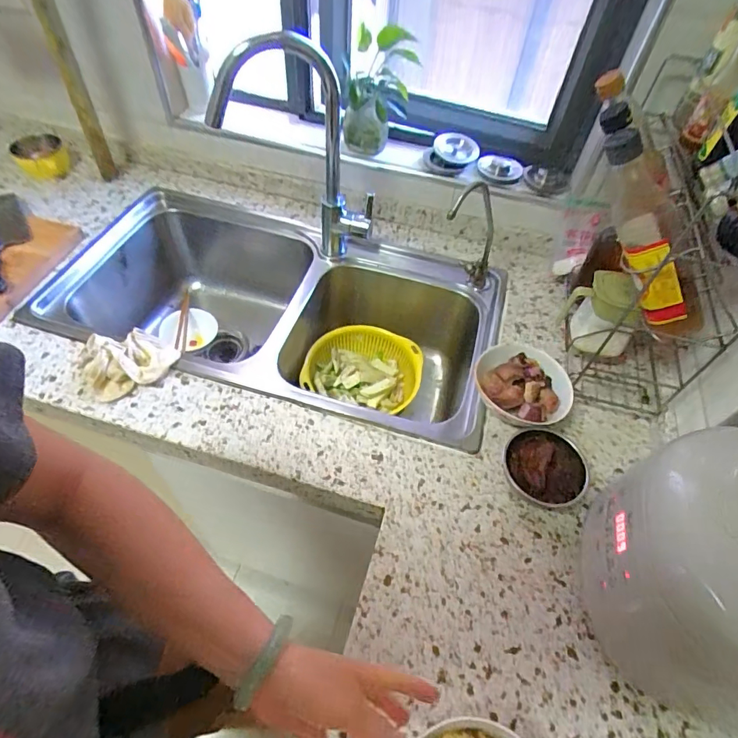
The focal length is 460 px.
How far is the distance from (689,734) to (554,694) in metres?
0.134

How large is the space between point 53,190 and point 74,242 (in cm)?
19.4

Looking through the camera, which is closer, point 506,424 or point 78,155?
point 506,424

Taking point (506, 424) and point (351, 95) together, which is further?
point (351, 95)

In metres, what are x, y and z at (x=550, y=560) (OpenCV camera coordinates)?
(0.219, 0.231, 0.554)

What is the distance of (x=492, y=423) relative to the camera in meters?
0.666

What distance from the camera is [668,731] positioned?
46.2cm

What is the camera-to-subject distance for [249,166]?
93.6 centimetres

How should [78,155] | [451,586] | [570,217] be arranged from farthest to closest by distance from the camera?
[78,155] → [570,217] → [451,586]

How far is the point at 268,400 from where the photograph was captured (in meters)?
0.663

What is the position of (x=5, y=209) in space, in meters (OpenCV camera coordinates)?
(-0.670, -0.293, 0.847)

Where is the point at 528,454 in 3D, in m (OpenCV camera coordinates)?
(0.206, 0.111, 0.594)

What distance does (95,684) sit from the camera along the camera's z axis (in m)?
0.316

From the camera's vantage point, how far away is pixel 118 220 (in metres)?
0.892

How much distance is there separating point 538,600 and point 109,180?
1095mm

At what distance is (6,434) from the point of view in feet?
0.894

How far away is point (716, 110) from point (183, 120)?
35.11 inches

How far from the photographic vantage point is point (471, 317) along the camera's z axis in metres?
0.847

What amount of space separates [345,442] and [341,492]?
0.071 metres

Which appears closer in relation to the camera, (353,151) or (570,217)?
(570,217)

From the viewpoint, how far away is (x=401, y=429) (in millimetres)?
653

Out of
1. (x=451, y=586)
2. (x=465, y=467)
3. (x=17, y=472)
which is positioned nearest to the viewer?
(x=17, y=472)

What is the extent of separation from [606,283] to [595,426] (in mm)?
209
